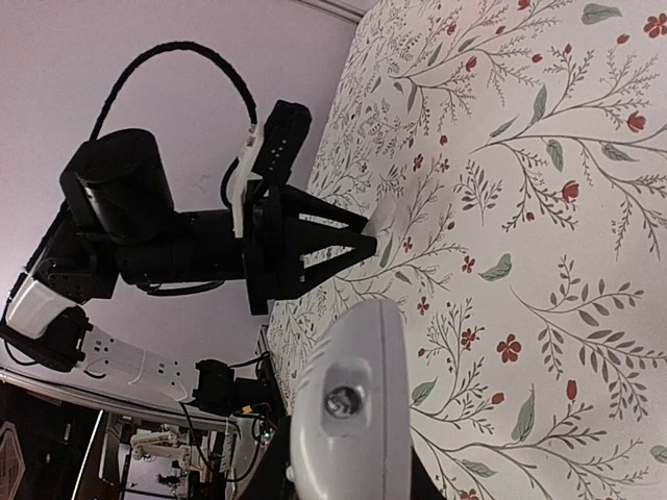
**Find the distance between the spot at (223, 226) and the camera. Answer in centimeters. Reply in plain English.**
The distance between the lens and the spot at (223, 226) is 24.8 cm.

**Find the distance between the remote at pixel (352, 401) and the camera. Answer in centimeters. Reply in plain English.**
The distance between the lens and the remote at pixel (352, 401) is 4.9 cm.

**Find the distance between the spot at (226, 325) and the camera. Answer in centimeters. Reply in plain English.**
The distance between the lens and the spot at (226, 325) is 77.2 cm.

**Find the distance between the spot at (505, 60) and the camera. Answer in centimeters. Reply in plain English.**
The distance between the lens and the spot at (505, 60) is 22.3 cm.

